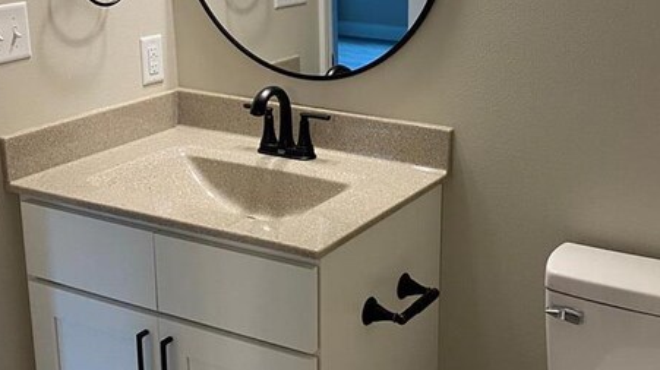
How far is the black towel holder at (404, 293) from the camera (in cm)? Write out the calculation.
Endpoints: (365, 327), (424, 285)
Actual size ≈ 15.0 cm
Apparent size = √((424 − 365)² + (327 − 285)²) = 72 px
Focal length ≈ 940 px
Depth = focal length × actual size / apparent size = 940 × 15.0 / 72 = 195.8 cm
